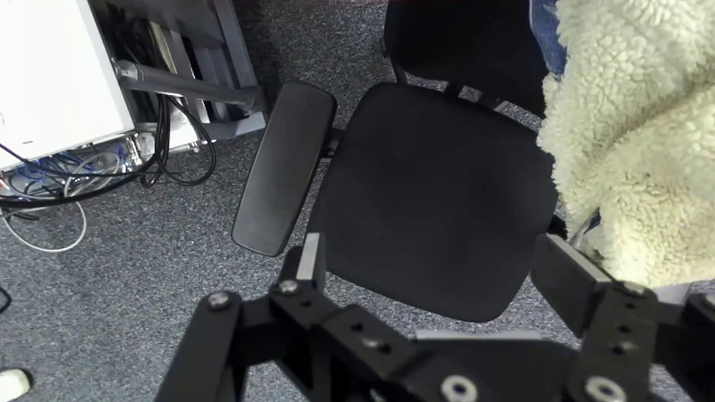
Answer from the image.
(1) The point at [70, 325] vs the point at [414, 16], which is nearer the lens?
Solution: point at [414, 16]
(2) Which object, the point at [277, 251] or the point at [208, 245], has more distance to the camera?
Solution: point at [208, 245]
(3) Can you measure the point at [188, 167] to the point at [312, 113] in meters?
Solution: 0.905
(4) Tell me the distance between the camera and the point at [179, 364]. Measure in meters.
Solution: 0.086
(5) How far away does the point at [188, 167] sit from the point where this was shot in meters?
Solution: 1.257
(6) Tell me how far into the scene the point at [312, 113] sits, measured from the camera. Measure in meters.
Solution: 0.493
